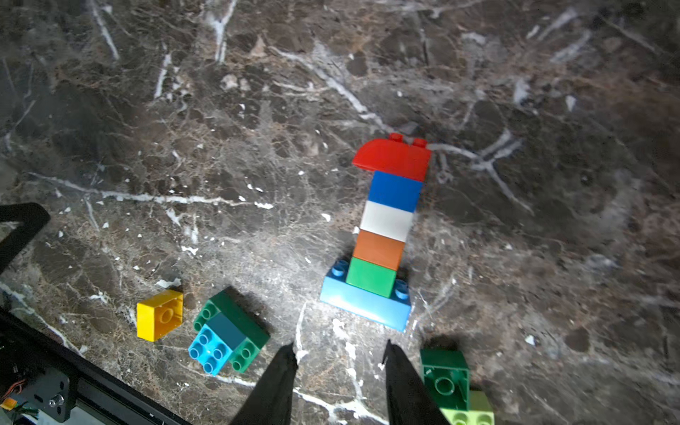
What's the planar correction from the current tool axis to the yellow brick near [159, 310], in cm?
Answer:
Go 16.6 centimetres left and 8.2 centimetres down.
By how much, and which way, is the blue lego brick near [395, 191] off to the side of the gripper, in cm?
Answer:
Maybe 3.7 centimetres right.
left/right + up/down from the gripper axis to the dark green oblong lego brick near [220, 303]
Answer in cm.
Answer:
Go 10.9 centimetres left and 7.6 centimetres down.
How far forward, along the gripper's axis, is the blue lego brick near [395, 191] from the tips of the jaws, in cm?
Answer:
8.5 centimetres.
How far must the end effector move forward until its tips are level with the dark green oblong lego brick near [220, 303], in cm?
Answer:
Around 10.1 centimetres forward.
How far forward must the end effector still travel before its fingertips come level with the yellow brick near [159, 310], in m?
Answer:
Close to 0.098 metres.
